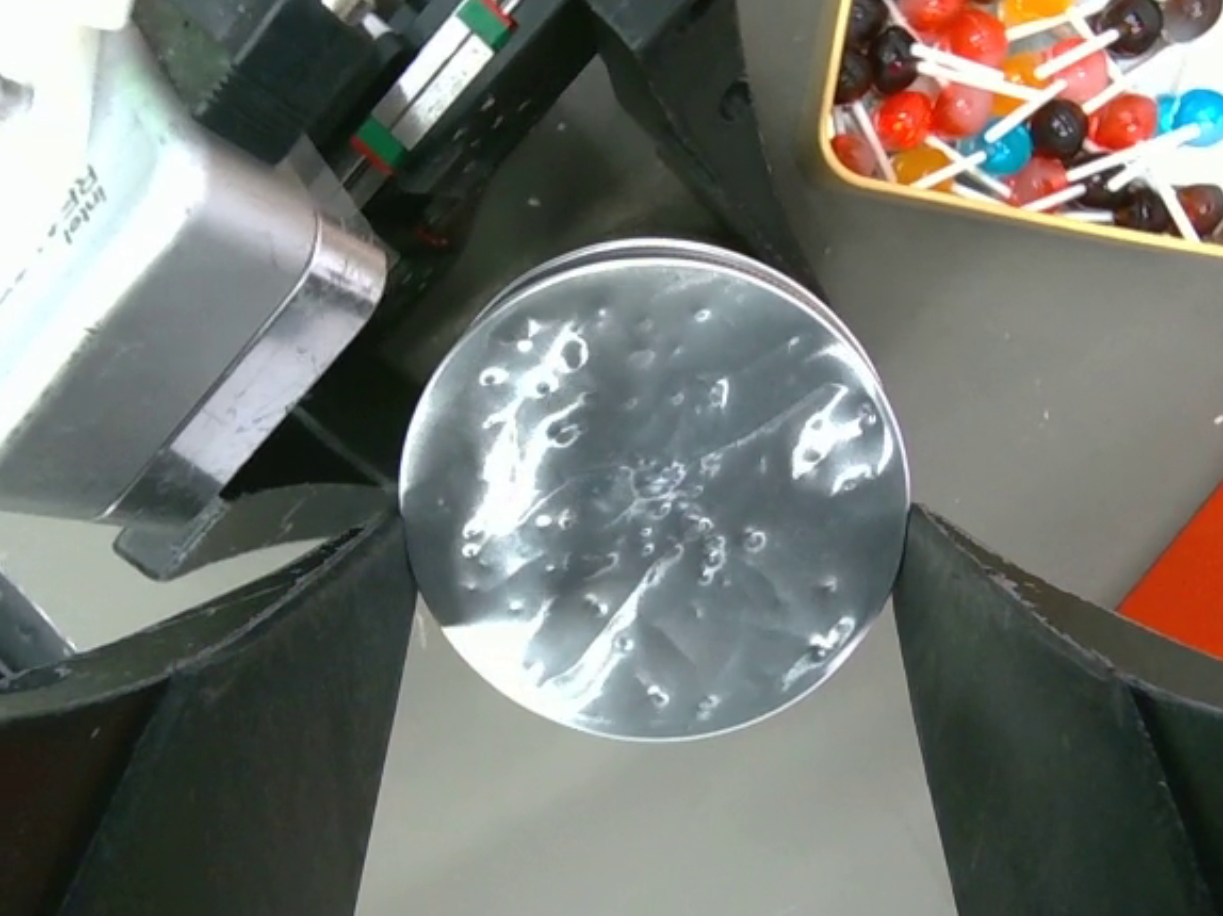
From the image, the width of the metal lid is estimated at 8.1 cm.
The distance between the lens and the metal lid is 13.4 cm.
